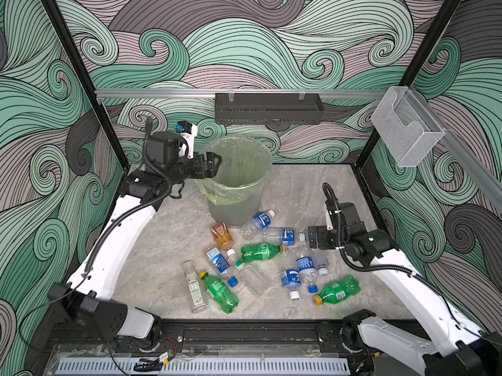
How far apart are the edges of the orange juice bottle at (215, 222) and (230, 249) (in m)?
0.114
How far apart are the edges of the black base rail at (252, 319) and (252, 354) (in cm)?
9.2
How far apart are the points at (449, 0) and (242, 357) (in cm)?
122.6
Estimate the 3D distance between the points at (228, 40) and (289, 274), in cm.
82.0
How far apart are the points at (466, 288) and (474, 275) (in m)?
0.049
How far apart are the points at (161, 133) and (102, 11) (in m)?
0.545
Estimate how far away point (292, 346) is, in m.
0.737
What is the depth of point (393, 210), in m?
1.027
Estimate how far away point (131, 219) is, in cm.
45.2
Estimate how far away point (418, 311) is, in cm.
44.5
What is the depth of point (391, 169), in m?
1.043
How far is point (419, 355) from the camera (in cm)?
46.7
